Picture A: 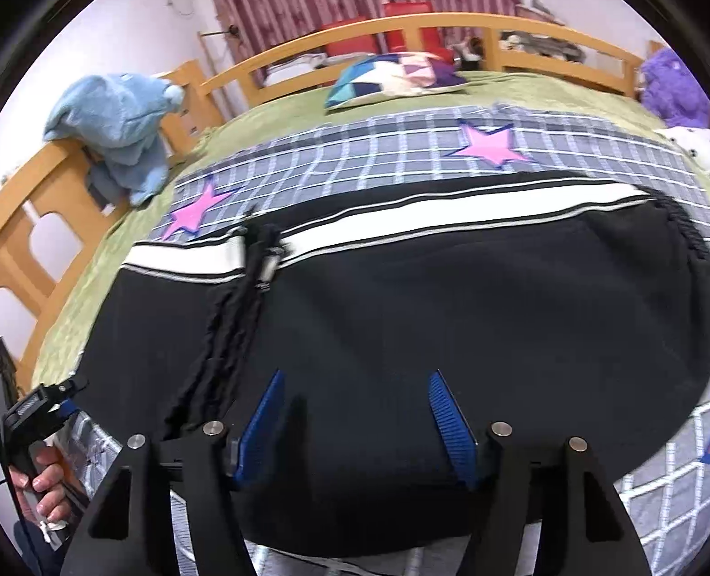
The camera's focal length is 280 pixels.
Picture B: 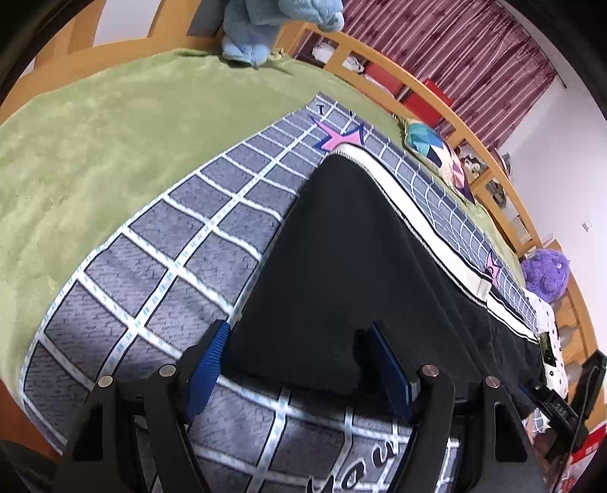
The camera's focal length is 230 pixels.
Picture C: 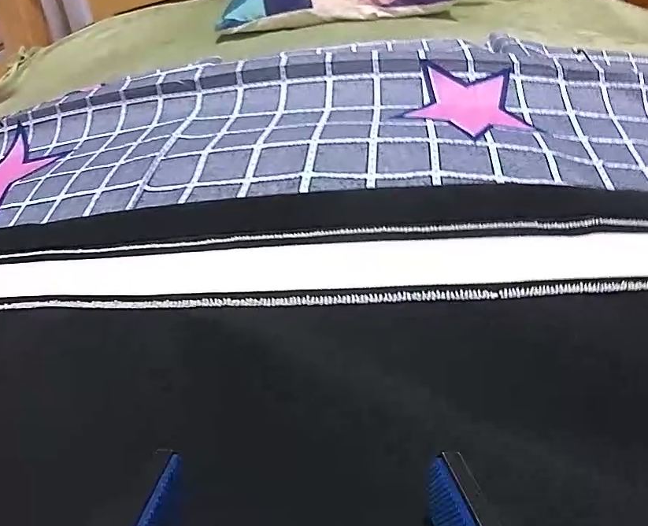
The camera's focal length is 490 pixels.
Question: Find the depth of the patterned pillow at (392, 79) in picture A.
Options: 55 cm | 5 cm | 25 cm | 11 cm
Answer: 55 cm

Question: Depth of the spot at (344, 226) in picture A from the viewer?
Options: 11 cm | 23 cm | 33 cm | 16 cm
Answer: 23 cm

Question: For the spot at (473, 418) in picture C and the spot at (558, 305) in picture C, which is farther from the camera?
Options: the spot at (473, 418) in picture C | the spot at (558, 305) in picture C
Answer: the spot at (558, 305) in picture C

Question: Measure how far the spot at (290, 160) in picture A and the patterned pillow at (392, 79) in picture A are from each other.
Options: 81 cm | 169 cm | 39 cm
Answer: 39 cm

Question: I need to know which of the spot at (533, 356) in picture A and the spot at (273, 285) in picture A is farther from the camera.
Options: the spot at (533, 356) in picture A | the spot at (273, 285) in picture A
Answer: the spot at (273, 285) in picture A

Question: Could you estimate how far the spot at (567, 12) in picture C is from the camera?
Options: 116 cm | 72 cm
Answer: 72 cm

